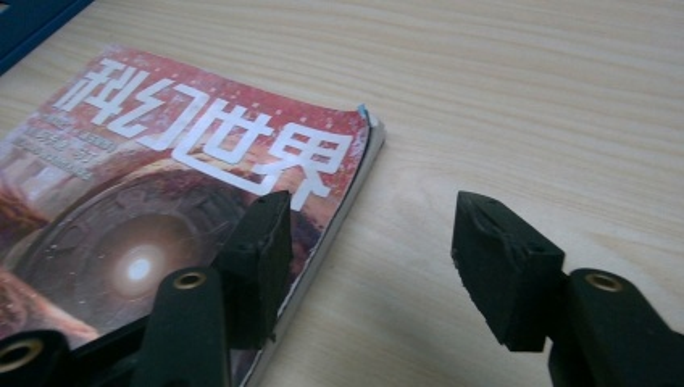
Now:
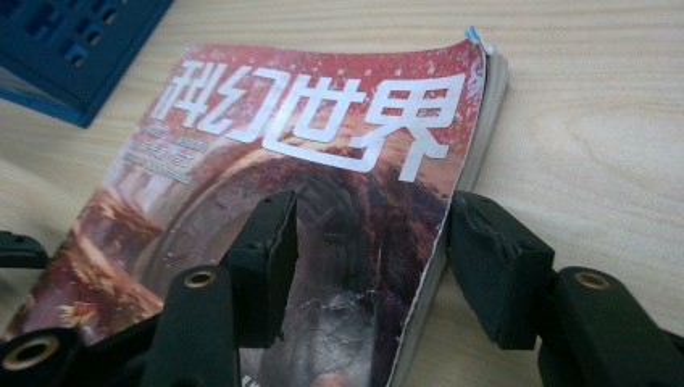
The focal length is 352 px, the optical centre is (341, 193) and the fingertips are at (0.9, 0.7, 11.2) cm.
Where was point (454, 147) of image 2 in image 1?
[334, 190]
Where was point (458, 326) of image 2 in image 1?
[314, 327]
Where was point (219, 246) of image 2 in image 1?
[112, 243]
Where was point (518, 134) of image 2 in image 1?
[385, 181]
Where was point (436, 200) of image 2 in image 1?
[313, 229]
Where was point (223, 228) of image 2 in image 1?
[118, 226]
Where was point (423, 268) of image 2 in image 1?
[294, 280]
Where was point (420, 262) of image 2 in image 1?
[292, 275]
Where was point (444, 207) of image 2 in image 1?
[318, 234]
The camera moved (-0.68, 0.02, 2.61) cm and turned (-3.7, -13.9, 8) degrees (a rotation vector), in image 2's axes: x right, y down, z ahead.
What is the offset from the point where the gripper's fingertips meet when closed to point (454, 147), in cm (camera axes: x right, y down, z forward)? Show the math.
Match in image 1: (334, 190)
Lens distortion: small
Corrected for the turn = (334, 190) rotated by (3.7, 13.9, -8) degrees = (419, 162)
Disparity in x = 419 - 454 = -35 px
Pixels from centre = 419 - 341 = 78 px
Depth = (focal length * move right - pixels from centre * move ahead) / disparity = (352 * (-0.68) - 78 * 2.61) / (-35) = (-239.36 - 203.58) / (-35) = -442.94 / (-35) = 12.7 cm
Right of the camera = (x - centre x) * depth / focal length = (454 - 341) * 12.7 / 352 = 4.1 cm
Down from the camera = (y - centre y) * depth / focal length = (147 - 193) * 12.7 / 352 = -1.7 cm
Offset = (right, down, depth) - fingertips = (4.1, -1.7, 12.7) - (0.9, 0.7, 11.2) = (3.2, -2.4, 1.5) cm
Between the fingers? no
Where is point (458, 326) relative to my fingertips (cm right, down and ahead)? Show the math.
Match in image 1: (314, 327)
Lens distortion: small
Corrected for the turn = (314, 327) rotated by (3.7, 13.9, -8) degrees = (417, 300)
Disparity in x = 417 - 458 = -41 px
Pixels from centre = 417 - 341 = 76 px
Depth = (focal length * move right - pixels from centre * move ahead) / disparity = (352 * (-0.68) - 76 * 2.61) / (-41) = (-239.36 - 198.36) / (-41) = -437.72 / (-41) = 10.7 cm
Right of the camera = (x - centre x) * depth / focal length = (458 - 341) * 10.7 / 352 = 3.6 cm
Down from the camera = (y - centre y) * depth / focal length = (326 - 193) * 10.7 / 352 = 4.0 cm
Offset = (right, down, depth) - fingertips = (3.6, 4.0, 10.7) - (0.9, 0.7, 11.2) = (2.7, 3.3, -0.5) cm
Between the fingers? no
